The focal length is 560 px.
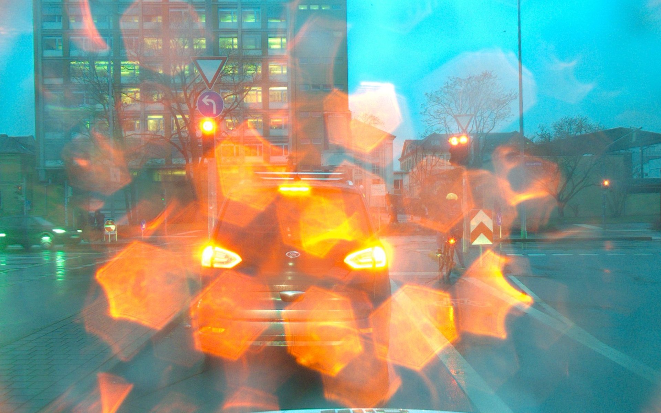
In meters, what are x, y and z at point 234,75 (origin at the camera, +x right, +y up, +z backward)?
(-2.29, 2.76, -12.57)

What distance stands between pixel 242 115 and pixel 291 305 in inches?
341

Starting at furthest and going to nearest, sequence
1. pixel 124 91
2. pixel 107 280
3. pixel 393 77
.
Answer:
pixel 107 280
pixel 393 77
pixel 124 91

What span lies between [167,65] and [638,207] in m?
54.7

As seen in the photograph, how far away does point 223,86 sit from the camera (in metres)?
12.5

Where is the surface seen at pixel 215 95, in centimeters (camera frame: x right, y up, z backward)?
(-271, 230, -1250)

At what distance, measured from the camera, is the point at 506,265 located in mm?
12300

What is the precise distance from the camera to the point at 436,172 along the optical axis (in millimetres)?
12542

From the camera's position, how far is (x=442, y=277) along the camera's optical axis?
12536 millimetres

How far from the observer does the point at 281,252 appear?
4703 mm

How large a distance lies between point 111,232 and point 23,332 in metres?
22.9

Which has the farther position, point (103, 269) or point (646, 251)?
point (103, 269)

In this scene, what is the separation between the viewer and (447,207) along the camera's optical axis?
1260cm

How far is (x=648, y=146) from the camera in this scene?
3061 inches

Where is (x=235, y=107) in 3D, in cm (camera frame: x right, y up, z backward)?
(-228, 206, -1257)

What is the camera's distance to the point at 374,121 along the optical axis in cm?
1574

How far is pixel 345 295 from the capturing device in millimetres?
4659

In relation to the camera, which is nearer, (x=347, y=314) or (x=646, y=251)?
(x=347, y=314)

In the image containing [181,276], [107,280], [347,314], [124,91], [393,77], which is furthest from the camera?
[107,280]

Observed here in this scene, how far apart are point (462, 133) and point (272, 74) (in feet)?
14.8

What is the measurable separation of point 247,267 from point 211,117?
8.35 metres

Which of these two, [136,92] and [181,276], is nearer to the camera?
[181,276]

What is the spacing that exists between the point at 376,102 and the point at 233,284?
1187 centimetres
